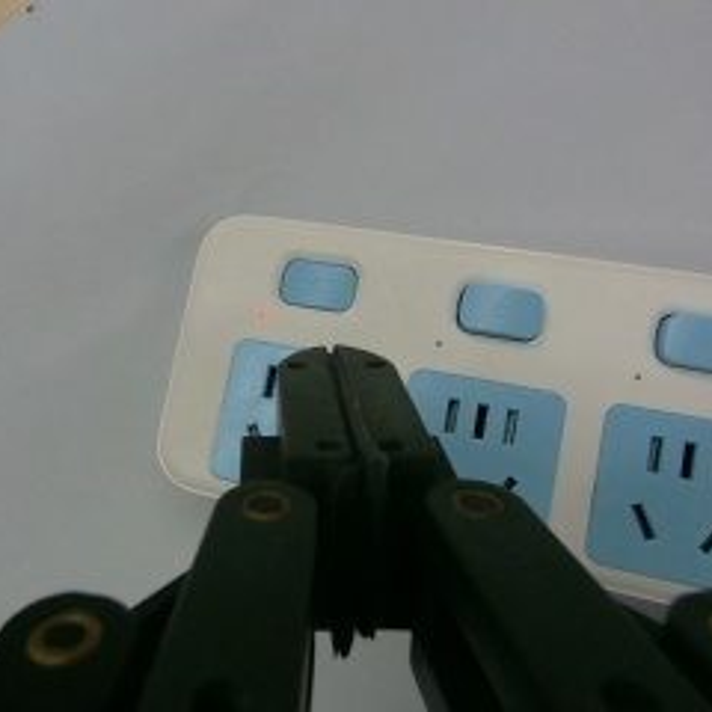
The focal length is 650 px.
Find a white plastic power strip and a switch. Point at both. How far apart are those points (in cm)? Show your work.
White plastic power strip: at (541, 431), depth: about 13.9 cm
Switch: at (315, 283), depth: about 15.5 cm
Gap across the image: about 5.9 cm
Depth gap = 15.5 - 13.9 = 1.6 cm
Straight-line distance = sqrt(gap across the image^2 + depth gap^2) = sqrt(5.9^2 + 1.6^2) = 6.1 cm
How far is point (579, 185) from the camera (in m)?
0.175
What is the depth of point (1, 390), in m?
0.202
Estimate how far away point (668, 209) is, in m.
0.170
